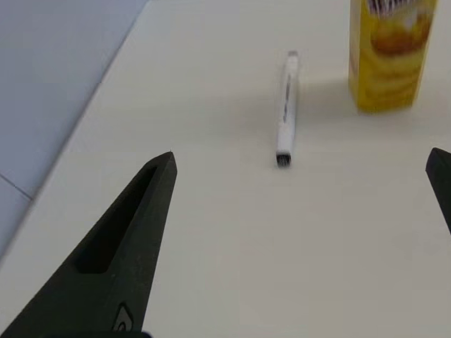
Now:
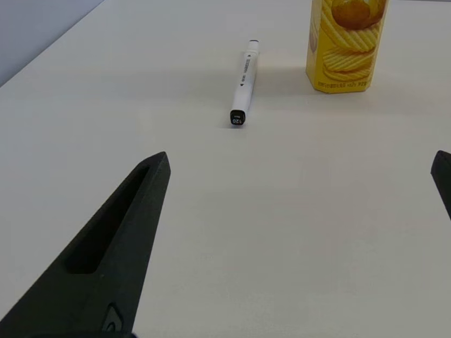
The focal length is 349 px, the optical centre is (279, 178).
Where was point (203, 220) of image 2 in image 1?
[263, 279]
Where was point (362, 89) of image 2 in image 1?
[409, 105]
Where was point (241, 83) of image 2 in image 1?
[284, 115]
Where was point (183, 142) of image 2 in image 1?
[237, 189]
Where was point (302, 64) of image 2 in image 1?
[344, 77]
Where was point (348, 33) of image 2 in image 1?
[391, 58]
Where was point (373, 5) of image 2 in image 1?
[416, 28]
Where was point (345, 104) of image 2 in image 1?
[391, 125]
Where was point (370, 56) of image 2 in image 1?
[416, 74]
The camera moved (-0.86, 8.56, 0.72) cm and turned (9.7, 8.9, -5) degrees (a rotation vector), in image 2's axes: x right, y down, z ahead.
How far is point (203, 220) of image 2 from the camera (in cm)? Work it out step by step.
Same point in image 1: (263, 279)
Lens distortion: small
Without the rotation = (263, 279) rotated by (-9.7, -8.9, 5) degrees = (192, 346)
Disparity in y = 346 - 220 = 126 px
Pixels from centre = 346 - 178 = 168 px
Depth = (focal length * move down - pixels from centre * move ahead) / disparity = (349 * 8.56 - 168 * 0.72) / 126 = (2987.44 - 120.96) / 126 = 2866.48 / 126 = 22.7 cm
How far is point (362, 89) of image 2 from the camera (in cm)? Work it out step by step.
Same point in image 1: (409, 105)
Lens distortion: small
Without the rotation = (409, 105) rotated by (-9.7, -8.9, 5) degrees = (351, 176)
Disparity in y = 176 - 89 = 87 px
Pixels from centre = 176 - 178 = -2 px
Depth = (focal length * move down - pixels from centre * move ahead) / disparity = (349 * 8.56 - (-2) * 0.72) / 87 = (2987.44 - (-1.44)) / 87 = 2988.88 / 87 = 34.4 cm
